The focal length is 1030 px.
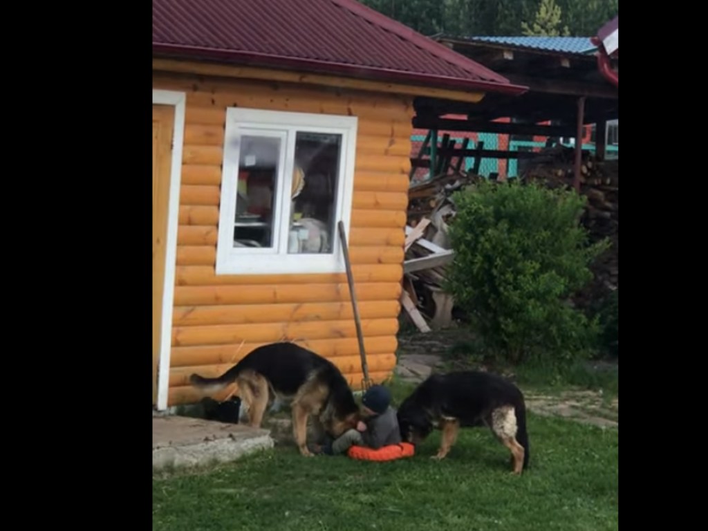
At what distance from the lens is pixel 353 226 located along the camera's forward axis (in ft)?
29.3

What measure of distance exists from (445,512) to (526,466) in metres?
1.21

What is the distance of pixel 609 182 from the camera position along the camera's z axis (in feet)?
49.8

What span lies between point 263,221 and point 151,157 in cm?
617

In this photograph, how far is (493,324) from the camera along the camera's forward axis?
35.6 feet

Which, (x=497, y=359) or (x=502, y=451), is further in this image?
(x=497, y=359)

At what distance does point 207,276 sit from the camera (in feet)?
26.9

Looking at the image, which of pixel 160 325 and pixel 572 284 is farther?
pixel 572 284

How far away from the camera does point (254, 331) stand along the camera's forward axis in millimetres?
8492

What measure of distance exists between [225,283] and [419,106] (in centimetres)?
823

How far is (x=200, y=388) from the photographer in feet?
25.0

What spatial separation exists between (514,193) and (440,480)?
4934 mm

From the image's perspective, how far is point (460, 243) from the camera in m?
11.0

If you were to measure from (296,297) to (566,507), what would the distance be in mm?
3340

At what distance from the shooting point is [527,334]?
34.9 feet

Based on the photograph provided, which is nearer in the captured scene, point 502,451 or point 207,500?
point 207,500

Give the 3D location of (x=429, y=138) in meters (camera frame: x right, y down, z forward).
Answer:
(1.46, -2.44, 19.81)

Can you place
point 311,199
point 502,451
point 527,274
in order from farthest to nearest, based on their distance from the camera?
point 527,274 → point 311,199 → point 502,451

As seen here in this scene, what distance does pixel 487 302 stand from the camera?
10828 mm

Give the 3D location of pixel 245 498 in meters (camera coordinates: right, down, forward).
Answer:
(-0.64, 1.37, 6.07)

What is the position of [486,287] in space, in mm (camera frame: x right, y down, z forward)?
(1384, 228, 10773)

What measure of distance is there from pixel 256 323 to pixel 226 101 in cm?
183

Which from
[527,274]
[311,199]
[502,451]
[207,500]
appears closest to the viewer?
[207,500]
